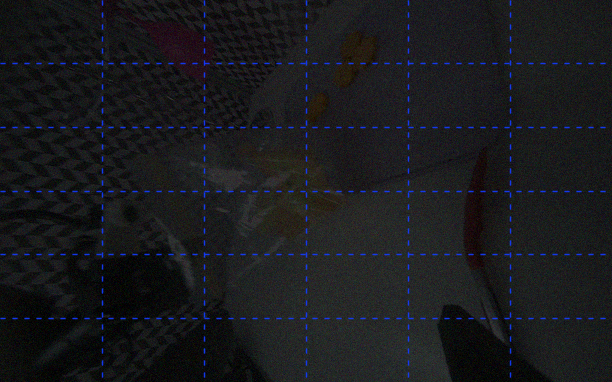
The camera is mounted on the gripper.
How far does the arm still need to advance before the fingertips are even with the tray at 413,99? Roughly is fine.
200 mm
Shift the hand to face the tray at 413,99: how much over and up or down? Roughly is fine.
102 mm to the right; 72 mm up
